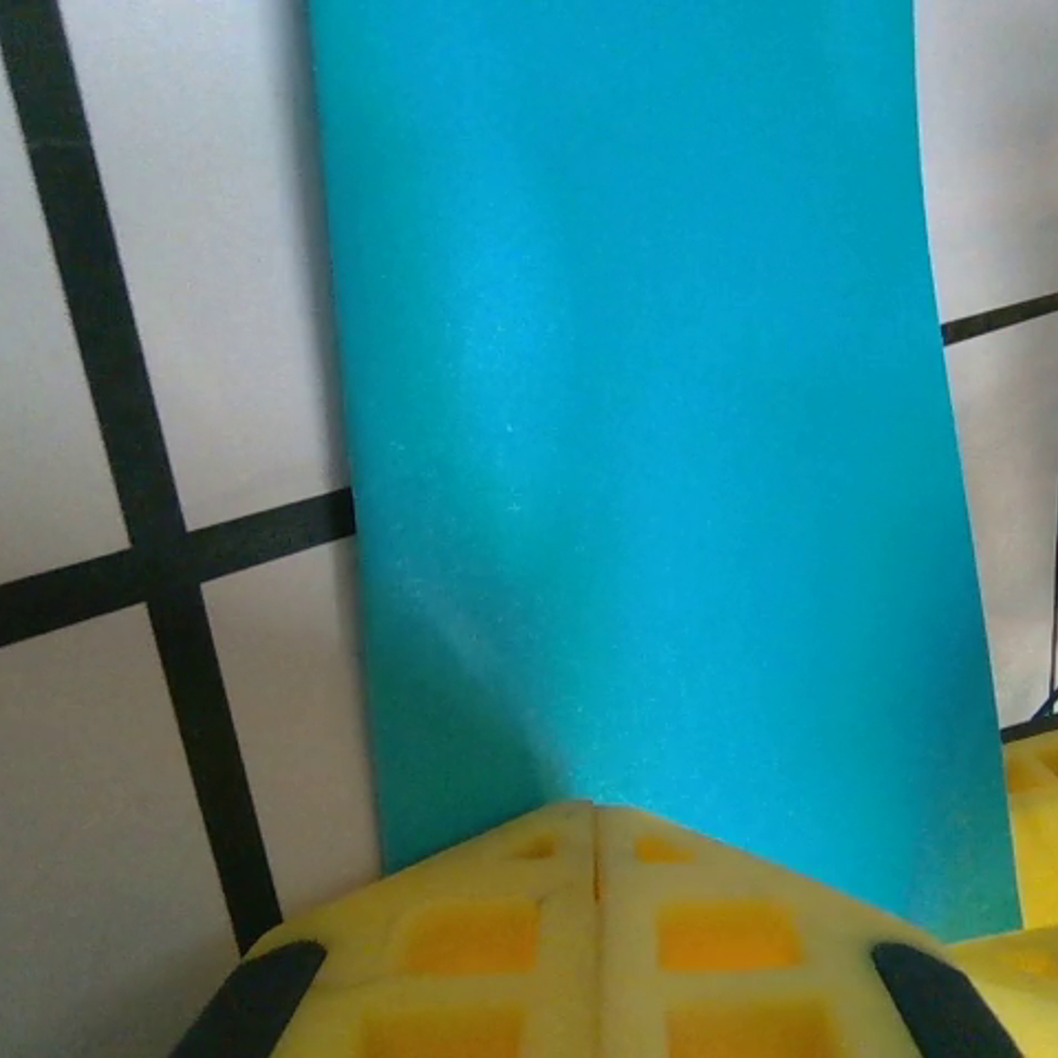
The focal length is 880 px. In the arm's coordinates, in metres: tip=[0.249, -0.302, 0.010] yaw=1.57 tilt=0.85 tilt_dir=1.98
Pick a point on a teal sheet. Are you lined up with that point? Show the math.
Teal sheet: at (671, 578)
Where the gripper would land if lowered straight down: (562, 841)
Gap right in the picture ≈ 0.014 m
Gap up in the picture ≈ 0.028 m
Picture right, in the arm's axes = (cos(yaw), sin(yaw)) = (cos(1.57), sin(1.57)) = (0.001, 1.000)
Picture up, in the arm's axes = (-sin(yaw), cos(yaw)) = (-1.000, 0.001)
Move = gap right × picture right + gap up × picture up = 0.014 × (0.001, 1.000) + 0.028 × (-1.000, 0.001) = (-0.028, 0.014) m
New position = tip + move = (0.249, -0.302) + (-0.028, 0.014) = (0.221, -0.288) m
Distance to move = √((-0.028)² + 0.014²) = 0.031 m
Lined up (within 0.02 m)? 0.031 ≥ 0.02, so no
